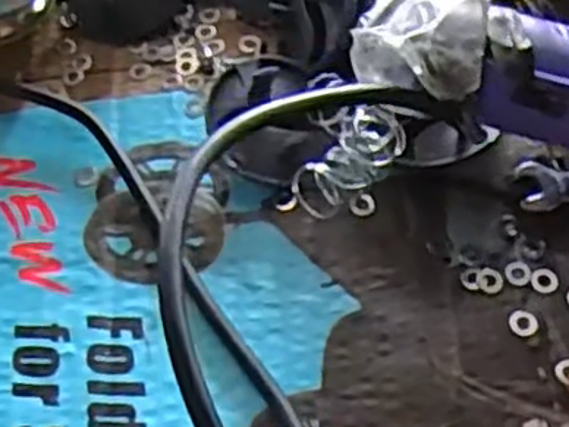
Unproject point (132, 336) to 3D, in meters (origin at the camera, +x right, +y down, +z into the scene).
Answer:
(-0.057, 0.046, 0.359)

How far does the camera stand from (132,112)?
420 millimetres

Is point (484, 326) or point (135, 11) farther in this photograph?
point (135, 11)

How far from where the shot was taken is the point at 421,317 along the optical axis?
35.7cm

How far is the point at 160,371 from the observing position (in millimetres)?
351

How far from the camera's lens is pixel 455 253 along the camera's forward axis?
371 millimetres

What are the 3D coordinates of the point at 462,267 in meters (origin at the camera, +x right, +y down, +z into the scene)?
(0.068, 0.021, 0.367)

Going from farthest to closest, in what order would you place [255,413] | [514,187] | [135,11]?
[135,11], [514,187], [255,413]

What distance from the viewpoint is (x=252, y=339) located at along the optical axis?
1.158ft

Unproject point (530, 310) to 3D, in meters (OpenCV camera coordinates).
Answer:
(0.091, 0.036, 0.357)

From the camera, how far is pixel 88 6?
0.443 metres

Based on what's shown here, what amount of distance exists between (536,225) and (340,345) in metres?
0.091

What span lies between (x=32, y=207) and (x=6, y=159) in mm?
31

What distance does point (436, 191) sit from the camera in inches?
15.29

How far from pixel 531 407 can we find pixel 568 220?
0.259 ft

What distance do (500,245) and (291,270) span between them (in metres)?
0.082

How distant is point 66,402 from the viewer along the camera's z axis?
345 millimetres

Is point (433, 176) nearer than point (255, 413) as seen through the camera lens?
No

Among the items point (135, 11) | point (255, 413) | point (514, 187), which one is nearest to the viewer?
point (255, 413)

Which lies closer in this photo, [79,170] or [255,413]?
[255,413]

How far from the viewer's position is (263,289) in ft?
1.200

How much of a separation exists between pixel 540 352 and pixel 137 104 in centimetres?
20.1

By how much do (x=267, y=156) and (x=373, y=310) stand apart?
0.252 feet
